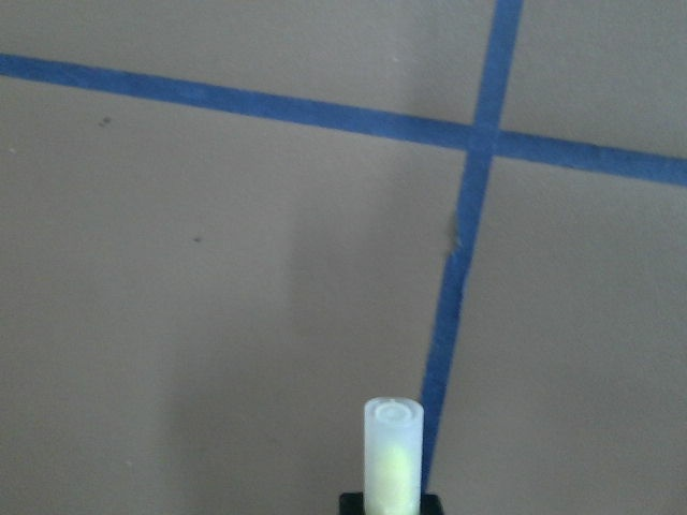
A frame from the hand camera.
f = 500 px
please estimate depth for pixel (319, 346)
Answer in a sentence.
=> From where the picture was taken, pixel (319, 346) is about 210 mm away.
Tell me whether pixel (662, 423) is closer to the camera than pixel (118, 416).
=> Yes
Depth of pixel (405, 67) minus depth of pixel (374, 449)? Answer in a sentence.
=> Depth-wise, pixel (405, 67) exceeds pixel (374, 449) by 62 mm.
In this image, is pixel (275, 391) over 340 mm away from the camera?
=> No
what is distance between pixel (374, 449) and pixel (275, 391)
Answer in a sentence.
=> From pixel (374, 449) to pixel (275, 391) it is 86 mm.
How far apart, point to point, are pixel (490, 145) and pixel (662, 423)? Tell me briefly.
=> Straight-line distance, pixel (490, 145) to pixel (662, 423): 128 mm.
